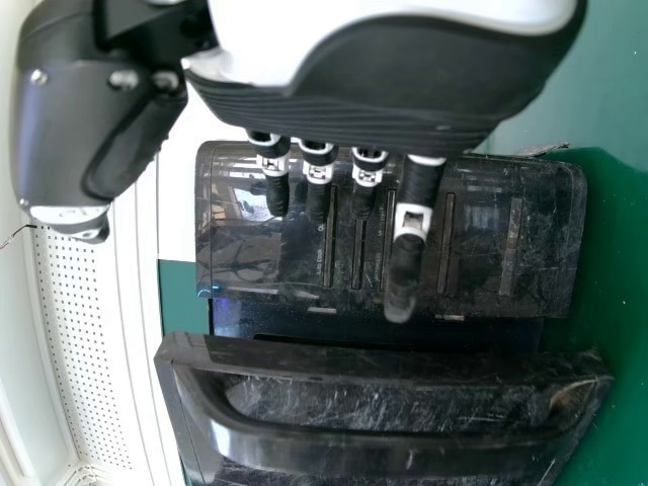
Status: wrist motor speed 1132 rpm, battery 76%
What's the distance from my viewpoint to the spot at pixel column 476, row 224? Reply in plain English.
About 22.3 cm from the camera.
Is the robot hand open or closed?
Open, with fingers extended
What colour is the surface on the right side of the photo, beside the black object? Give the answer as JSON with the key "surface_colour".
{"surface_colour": "green"}
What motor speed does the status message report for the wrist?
1132 rpm
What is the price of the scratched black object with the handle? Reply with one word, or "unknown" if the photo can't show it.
Unknown
